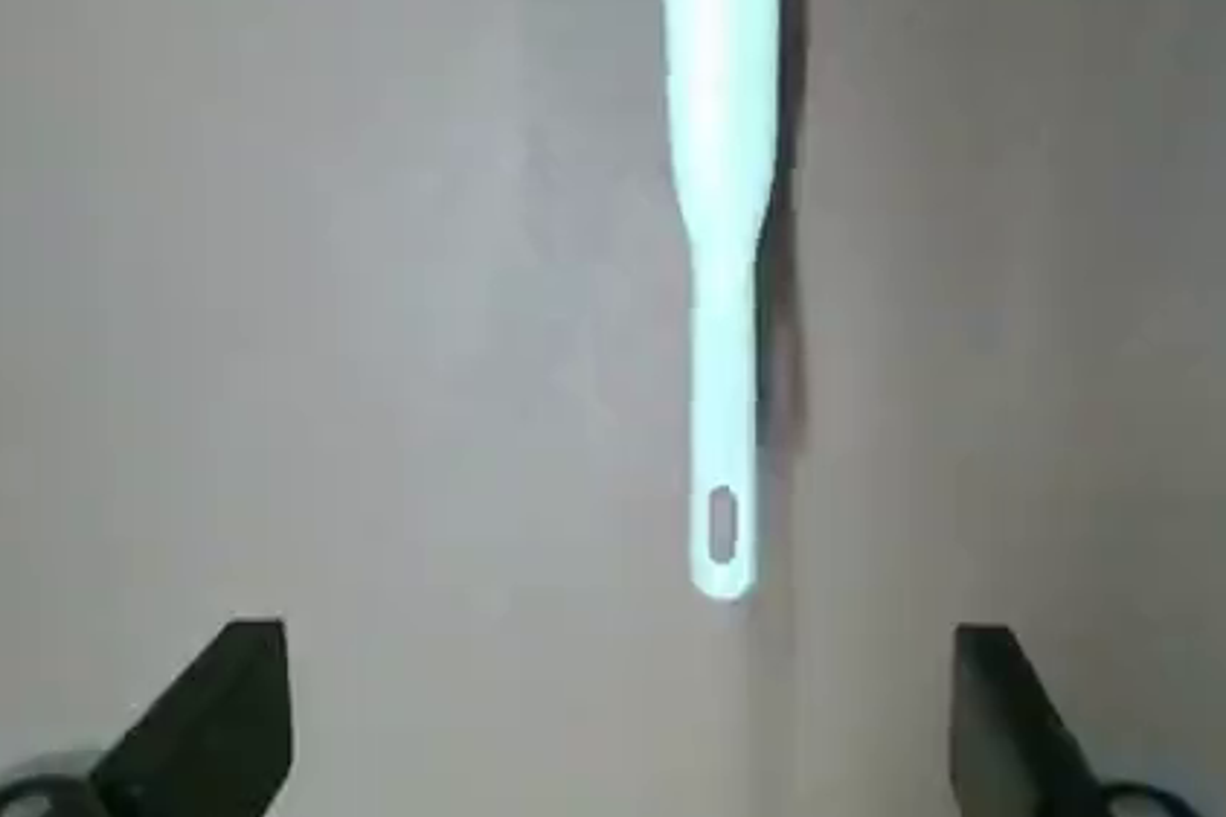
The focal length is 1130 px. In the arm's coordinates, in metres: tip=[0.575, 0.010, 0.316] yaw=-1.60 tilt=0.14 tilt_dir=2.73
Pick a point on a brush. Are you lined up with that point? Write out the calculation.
Brush: at (719, 190)
Where the gripper would land: (713, 237)
Error right in the image: about 0.002 m
Error up in the image: about 0.017 m
Image right, in the arm's axes = (cos(yaw), sin(yaw)) = (cos(-1.60), sin(-1.60)) = (-0.029, -1.000)
Image up, in the arm's axes = (-sin(yaw), cos(yaw)) = (1.000, -0.029)
Move = error right * image right + error up * image up = 0.002 * (-0.029, -1.000) + 0.017 * (1.000, -0.029) = (0.017, -0.002) m
New position = tip + move = (0.575, 0.010) + (0.017, -0.002) = (0.592, 0.008) m
Length of the move = sqrt(0.017^2 + (-0.002)^2) = 0.017 m
Lined up (within 0.02 m)? 0.017 < 0.02, so yes
